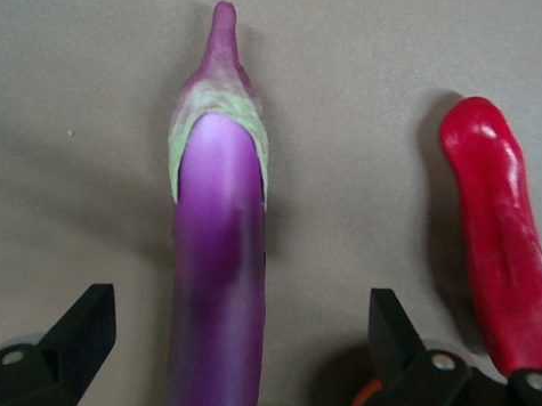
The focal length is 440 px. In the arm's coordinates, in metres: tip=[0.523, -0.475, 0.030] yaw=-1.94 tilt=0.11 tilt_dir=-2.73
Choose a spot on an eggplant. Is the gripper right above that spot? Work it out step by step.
Eggplant: at (218, 244)
Spot straight below the gripper: (242, 314)
Error right in the image ≈ -0.008 m
Error up in the image ≈ 0.030 m
Image right, in the arm's axes = (cos(yaw), sin(yaw)) = (cos(-1.94), sin(-1.94)) = (-0.361, -0.933)
Image up, in the arm's axes = (-sin(yaw), cos(yaw)) = (0.933, -0.361)
Move = error right × image right + error up × image up = -0.008 × (-0.361, -0.933) + 0.030 × (0.933, -0.361) = (0.031, -0.003) m
Goal = tip + move = (0.523, -0.475) + (0.031, -0.003) = (0.554, -0.478) m
Length of the move = √(0.031² + (-0.003)²) = 0.031 m
Lined up (within 0.02 m)? 0.031 ≥ 0.02, so no
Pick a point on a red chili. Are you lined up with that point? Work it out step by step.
Red chili: at (507, 233)
Spot straight below the gripper: (242, 314)
Error right in the image ≈ 0.103 m
Error up in the image ≈ 0.025 m
Image right, in the arm's axes = (cos(yaw), sin(yaw)) = (cos(-1.94), sin(-1.94)) = (-0.361, -0.933)
Image up, in the arm's axes = (-sin(yaw), cos(yaw)) = (0.933, -0.361)
Move = error right × image right + error up × image up = 0.103 × (-0.361, -0.933) + 0.025 × (0.933, -0.361) = (-0.014, -0.105) m
Goal = tip + move = (0.523, -0.475) + (-0.014, -0.105) = (0.509, -0.580) m
Length of the move = √((-0.014)² + (-0.105)²) = 0.106 m
Lined up (within 0.02 m)? 0.106 ≥ 0.02, so no
